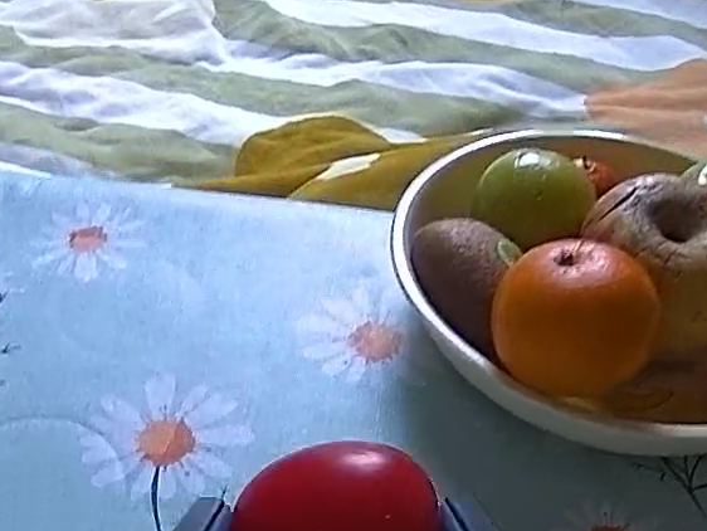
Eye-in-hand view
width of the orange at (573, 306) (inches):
2.2
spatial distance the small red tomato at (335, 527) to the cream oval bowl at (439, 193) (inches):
11.1
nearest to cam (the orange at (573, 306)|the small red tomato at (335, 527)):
small red tomato
